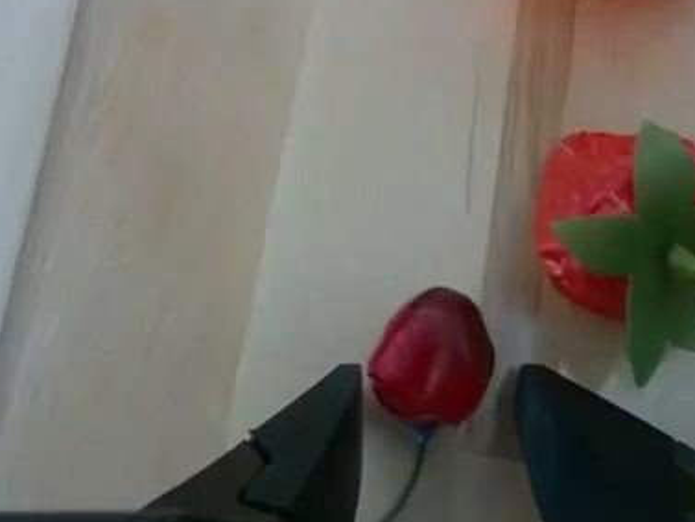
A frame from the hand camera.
(1) Please tell me the depth of the small red cherry at 432,358 as seen from the camera. I need it in centimetres. No need to be exact.
Solution: about 10 cm
(2) Q: distance between point 294,209 and the small red cherry at 432,358? I need it in centimetres. No need to be exact.
Solution: about 4 cm
(3) I'd like to know the distance between point 445,161 and point 614,510. I need it in centimetres. No need to be exact.
Solution: about 7 cm
(4) What is the depth value of point 294,209? I need it in centimetres. No need to be exact.
Solution: about 12 cm
(5) From where this photo was taken, how far away is point 445,161? I need it in centimetres. No need to be exact.
Solution: about 12 cm
(6) Would you say point 393,486 sits under 20 cm away from the camera?
Solution: yes
